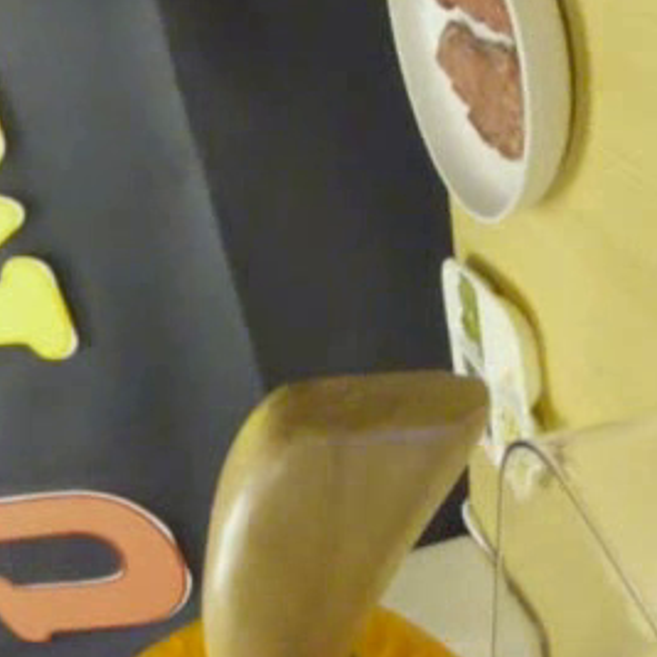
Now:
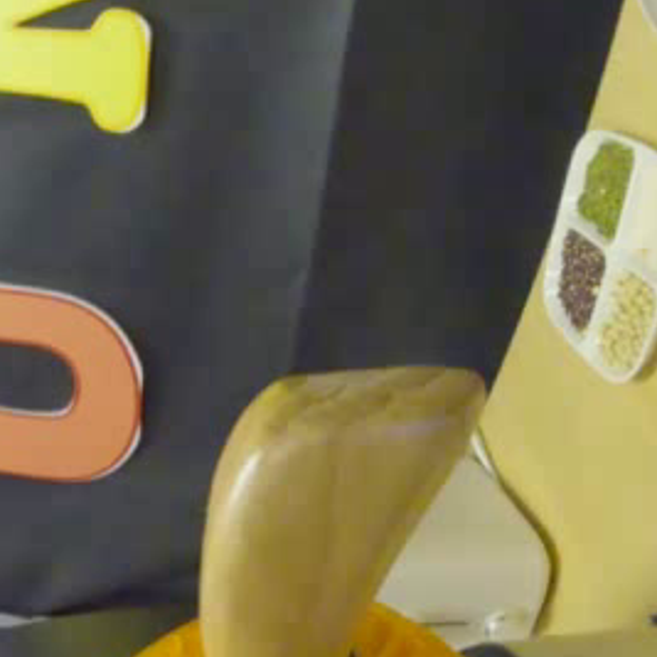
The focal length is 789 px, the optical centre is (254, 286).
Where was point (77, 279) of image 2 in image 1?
[82, 477]
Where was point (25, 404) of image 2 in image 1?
[85, 576]
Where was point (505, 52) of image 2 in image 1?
[356, 192]
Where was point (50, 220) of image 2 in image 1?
[40, 439]
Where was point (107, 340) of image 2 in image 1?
[129, 516]
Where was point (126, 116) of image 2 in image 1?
[62, 345]
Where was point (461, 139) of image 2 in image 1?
[349, 279]
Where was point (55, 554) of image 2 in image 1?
out of view
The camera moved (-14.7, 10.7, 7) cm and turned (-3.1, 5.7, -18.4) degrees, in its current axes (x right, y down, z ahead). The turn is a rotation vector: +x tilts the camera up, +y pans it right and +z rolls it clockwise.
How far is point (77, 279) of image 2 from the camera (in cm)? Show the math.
In image 1: (82, 477)
Lens distortion: too large to triangulate
Estimated depth ≈ 69.1 cm
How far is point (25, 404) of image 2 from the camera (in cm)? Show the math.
In image 1: (85, 576)
Lens distortion: too large to triangulate
Estimated depth ≈ 74.8 cm
